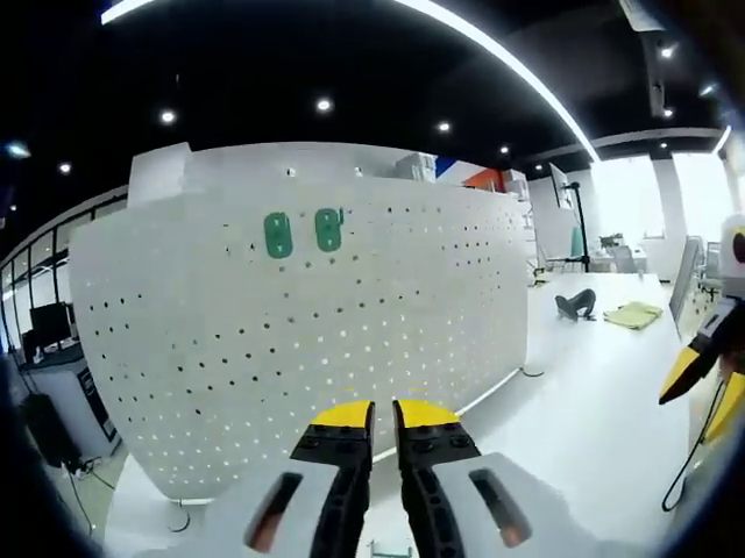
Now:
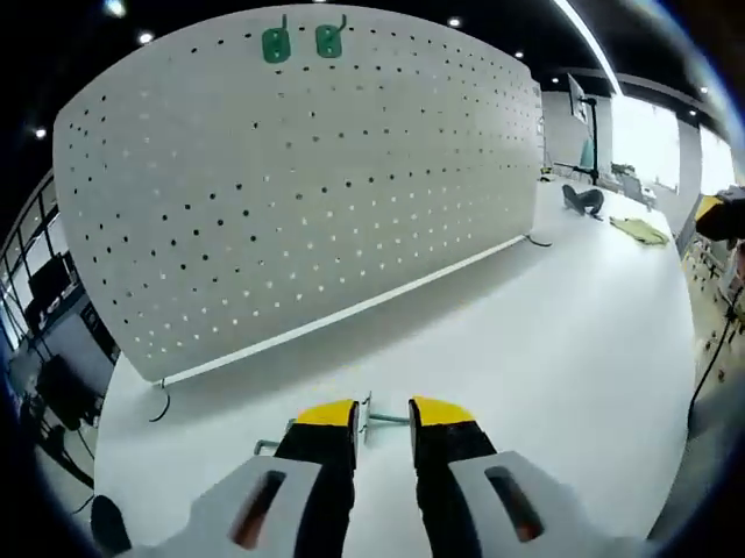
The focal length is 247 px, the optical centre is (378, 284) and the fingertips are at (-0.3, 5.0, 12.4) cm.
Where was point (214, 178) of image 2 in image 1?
[225, 346]
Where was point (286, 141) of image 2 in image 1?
[288, 317]
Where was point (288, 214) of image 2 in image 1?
[294, 381]
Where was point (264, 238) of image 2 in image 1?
[273, 401]
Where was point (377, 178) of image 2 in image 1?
[375, 346]
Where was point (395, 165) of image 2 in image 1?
[391, 333]
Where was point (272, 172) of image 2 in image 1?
[279, 347]
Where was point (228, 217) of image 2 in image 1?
[239, 381]
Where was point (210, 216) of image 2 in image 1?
[222, 376]
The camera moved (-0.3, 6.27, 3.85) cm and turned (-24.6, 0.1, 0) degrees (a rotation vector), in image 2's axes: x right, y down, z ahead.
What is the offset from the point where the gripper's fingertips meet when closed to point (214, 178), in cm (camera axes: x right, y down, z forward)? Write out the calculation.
Same point in image 1: (225, 346)
Lens distortion: too large to triangulate
Depth by eye ≈ 16.5 cm
Right of the camera ≈ -14.2 cm
Down from the camera ≈ -9.3 cm
From the fingertips = (right, down, depth) - fingertips = (-14.2, -9.3, 16.5) - (-0.3, 5.0, 12.4) = (-13.9, -14.3, 4.1) cm
Between the fingers? no
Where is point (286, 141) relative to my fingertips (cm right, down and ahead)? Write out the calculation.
Same point in image 1: (288, 317)
Lens distortion: too large to triangulate
Depth by eye ≈ 18.3 cm
Right of the camera ≈ -8.2 cm
Down from the camera ≈ -12.9 cm
From the fingertips = (right, down, depth) - fingertips = (-8.2, -12.9, 18.3) - (-0.3, 5.0, 12.4) = (-7.9, -17.9, 5.9) cm
Between the fingers? no
